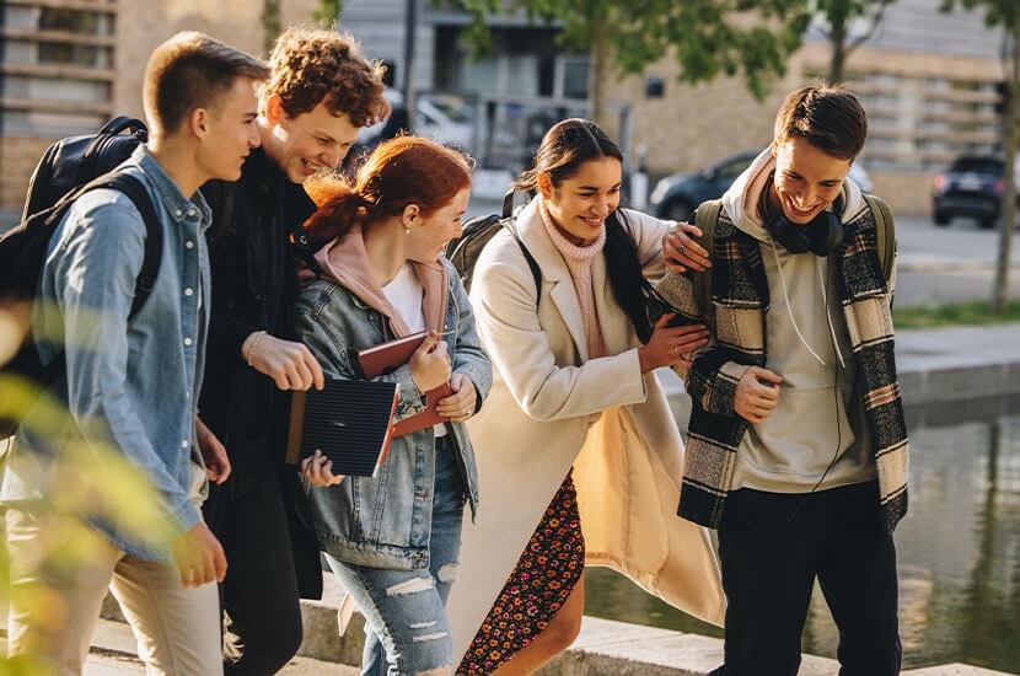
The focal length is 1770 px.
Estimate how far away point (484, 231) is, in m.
4.684
